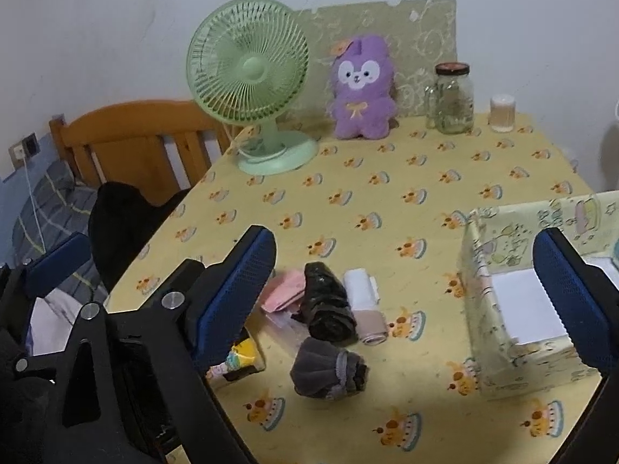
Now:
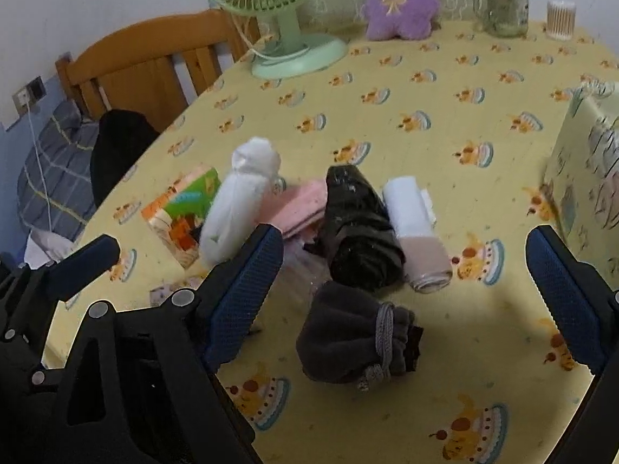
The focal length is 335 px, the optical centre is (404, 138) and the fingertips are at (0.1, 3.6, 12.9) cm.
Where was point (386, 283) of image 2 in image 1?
[343, 339]
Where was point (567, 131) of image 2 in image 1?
[464, 241]
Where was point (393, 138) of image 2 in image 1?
[352, 235]
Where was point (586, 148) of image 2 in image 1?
[469, 257]
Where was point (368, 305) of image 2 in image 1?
[332, 351]
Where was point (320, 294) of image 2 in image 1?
[303, 345]
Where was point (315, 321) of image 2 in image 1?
[300, 360]
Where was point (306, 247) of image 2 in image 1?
[292, 316]
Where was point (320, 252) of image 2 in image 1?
[301, 320]
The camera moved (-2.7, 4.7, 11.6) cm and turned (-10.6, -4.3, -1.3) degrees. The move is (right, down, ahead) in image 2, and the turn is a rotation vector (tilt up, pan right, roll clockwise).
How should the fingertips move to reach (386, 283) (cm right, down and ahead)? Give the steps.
Same point in image 1: (343, 339)
Lens distortion: too large to triangulate
Depth ≈ 16.5 cm
Right of the camera ≈ -0.9 cm
Down from the camera ≈ 7.7 cm
From the fingertips = (right, down, depth) - fingertips = (-0.9, 7.7, 16.5) - (0.1, 3.6, 12.9) = (-1.0, 4.1, 3.6) cm
Between the fingers? no
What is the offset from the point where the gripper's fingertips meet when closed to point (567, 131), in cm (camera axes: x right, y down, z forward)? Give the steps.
Same point in image 1: (464, 241)
Lens distortion: too large to triangulate
Depth ≈ 20.1 cm
Right of the camera ≈ 10.7 cm
Down from the camera ≈ -0.5 cm
From the fingertips = (right, down, depth) - fingertips = (10.7, -0.5, 20.1) - (0.1, 3.6, 12.9) = (10.6, -4.1, 7.2) cm
Between the fingers? no
